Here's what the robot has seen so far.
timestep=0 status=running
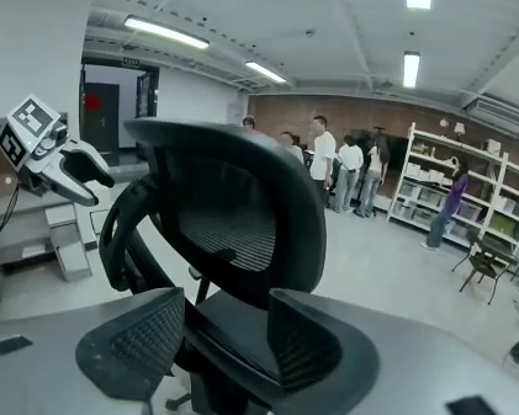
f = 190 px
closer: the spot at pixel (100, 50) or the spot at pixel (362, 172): spot at pixel (100, 50)
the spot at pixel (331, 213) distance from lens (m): 3.7
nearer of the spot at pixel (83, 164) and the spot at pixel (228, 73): spot at pixel (83, 164)
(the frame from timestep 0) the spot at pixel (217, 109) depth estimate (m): 5.1
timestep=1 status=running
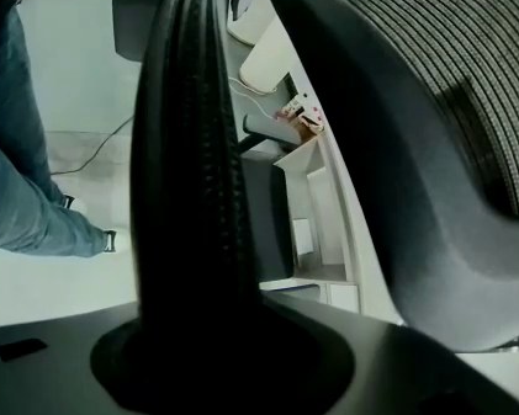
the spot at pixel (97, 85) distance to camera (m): 0.6
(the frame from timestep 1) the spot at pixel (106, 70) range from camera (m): 0.6
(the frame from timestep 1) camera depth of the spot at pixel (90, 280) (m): 0.7
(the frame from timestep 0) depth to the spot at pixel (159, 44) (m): 2.6
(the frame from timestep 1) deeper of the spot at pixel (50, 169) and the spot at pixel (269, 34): spot at pixel (269, 34)
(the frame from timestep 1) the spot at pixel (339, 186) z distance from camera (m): 0.7
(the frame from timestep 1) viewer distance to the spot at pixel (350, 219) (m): 0.7
